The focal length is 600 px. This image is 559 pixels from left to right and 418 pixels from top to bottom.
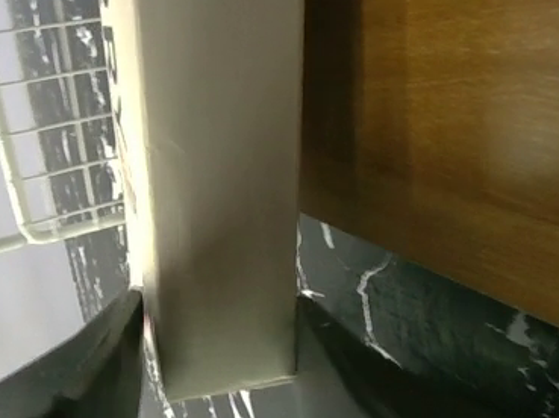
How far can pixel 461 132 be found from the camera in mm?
112

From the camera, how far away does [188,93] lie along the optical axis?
109 mm

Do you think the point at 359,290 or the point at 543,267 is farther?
the point at 359,290

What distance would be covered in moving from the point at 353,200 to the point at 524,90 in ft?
0.176

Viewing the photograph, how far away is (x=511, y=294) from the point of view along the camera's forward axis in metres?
0.112

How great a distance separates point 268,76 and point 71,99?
0.338m

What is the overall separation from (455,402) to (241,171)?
0.188 ft

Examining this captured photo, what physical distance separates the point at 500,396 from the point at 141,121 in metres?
0.101

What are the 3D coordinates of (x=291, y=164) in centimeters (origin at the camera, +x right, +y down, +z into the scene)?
(0.2, -0.9, 11.9)

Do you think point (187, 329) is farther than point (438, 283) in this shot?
No

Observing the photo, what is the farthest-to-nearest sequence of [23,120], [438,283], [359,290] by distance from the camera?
[23,120] > [359,290] > [438,283]

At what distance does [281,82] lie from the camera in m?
0.113

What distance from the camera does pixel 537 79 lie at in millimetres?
97

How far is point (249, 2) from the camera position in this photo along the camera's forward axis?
107 mm

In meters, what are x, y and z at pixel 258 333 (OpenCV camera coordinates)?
(-0.005, 0.027, 0.128)

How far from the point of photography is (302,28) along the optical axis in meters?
0.112

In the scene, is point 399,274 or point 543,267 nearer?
point 543,267

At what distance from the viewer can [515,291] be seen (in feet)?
0.364

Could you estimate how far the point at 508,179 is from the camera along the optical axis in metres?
0.106

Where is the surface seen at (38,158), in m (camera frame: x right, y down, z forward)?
(-0.245, -0.052, 0.585)

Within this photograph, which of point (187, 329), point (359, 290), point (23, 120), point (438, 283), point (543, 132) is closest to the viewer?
point (543, 132)

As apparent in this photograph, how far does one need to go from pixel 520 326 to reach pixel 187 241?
73mm

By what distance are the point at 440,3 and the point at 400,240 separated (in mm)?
50
